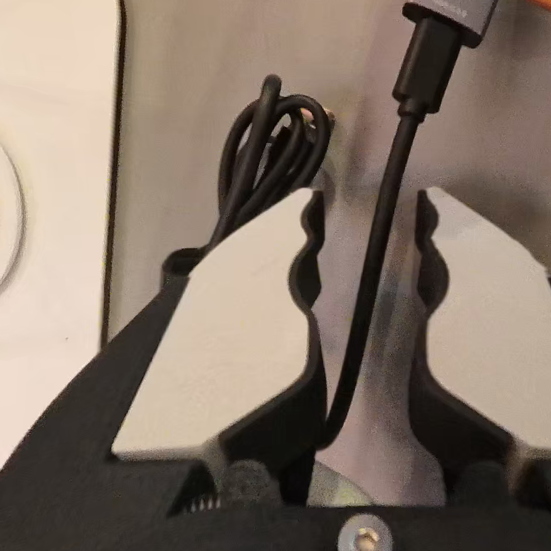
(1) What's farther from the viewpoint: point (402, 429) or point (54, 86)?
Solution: point (54, 86)
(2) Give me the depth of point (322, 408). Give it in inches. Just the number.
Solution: 3.2
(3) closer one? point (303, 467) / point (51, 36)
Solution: point (303, 467)
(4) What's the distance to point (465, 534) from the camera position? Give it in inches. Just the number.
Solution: 1.9
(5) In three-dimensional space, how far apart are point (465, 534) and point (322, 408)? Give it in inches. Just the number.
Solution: 1.4
